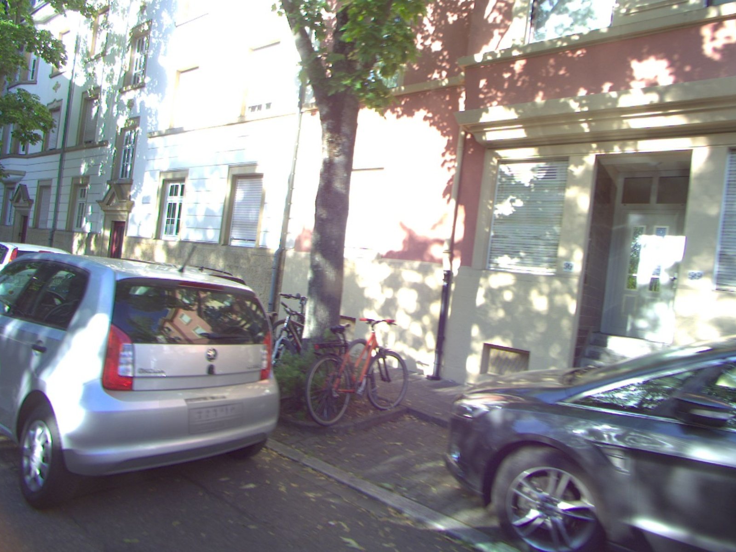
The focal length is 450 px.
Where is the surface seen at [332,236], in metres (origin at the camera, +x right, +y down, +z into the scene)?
(-0.41, -0.46, 5.45)

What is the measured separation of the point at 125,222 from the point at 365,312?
10.4 meters

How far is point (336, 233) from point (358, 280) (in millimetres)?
3474

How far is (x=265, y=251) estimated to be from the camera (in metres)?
10.6

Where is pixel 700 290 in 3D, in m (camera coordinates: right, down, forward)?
(4.18, 0.17, 5.51)

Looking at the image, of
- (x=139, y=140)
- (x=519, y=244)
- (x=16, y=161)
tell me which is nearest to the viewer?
(x=519, y=244)

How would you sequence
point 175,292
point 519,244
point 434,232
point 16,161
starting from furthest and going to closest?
point 16,161 → point 434,232 → point 519,244 → point 175,292

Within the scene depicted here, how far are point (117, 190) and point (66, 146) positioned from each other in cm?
536

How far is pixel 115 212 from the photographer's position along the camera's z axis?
1525 cm

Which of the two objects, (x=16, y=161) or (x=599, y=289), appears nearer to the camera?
(x=599, y=289)

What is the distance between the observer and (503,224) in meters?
7.32

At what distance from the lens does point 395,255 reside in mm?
8447

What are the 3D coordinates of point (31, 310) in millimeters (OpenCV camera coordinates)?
(-2408, 241, 3366)

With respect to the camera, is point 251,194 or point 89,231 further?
point 89,231

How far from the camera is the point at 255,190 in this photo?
37.4 ft

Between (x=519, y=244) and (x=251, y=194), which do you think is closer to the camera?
(x=519, y=244)

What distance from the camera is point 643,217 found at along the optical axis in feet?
25.4

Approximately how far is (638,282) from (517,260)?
2.41 metres

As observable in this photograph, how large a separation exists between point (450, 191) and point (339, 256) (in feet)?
10.3

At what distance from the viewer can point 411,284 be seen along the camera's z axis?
320 inches

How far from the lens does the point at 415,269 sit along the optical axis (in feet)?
26.5

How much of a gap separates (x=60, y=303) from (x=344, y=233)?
3.08m

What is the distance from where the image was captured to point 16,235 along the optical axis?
21278 millimetres
